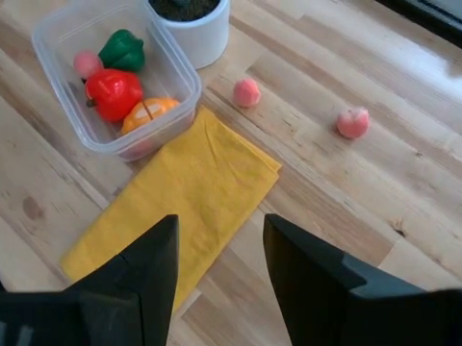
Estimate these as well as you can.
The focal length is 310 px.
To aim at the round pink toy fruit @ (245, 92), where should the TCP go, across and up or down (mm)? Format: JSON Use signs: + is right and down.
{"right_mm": 45, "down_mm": -18}
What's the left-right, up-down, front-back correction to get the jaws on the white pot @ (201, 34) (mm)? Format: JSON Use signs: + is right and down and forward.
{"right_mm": -5, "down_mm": -79, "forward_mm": 267}
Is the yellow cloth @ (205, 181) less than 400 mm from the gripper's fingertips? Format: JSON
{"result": true}
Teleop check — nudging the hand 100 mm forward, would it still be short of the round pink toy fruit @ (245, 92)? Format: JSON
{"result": true}
